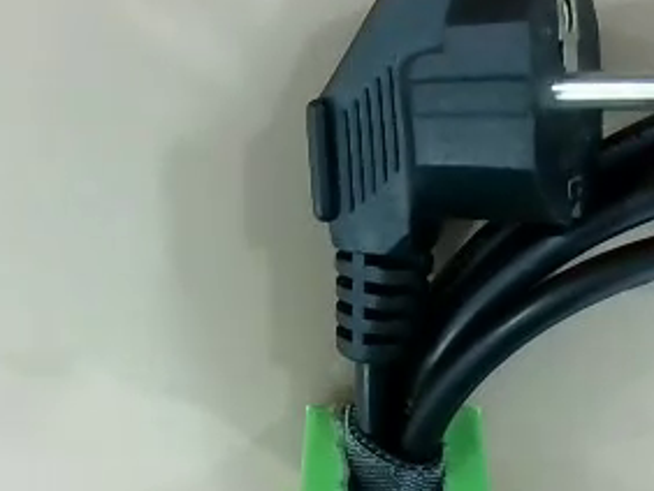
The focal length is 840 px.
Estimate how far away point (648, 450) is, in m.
0.16
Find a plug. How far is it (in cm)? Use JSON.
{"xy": [458, 110], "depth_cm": 11.0}
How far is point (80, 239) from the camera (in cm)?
14.5
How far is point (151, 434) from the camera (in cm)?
16.1
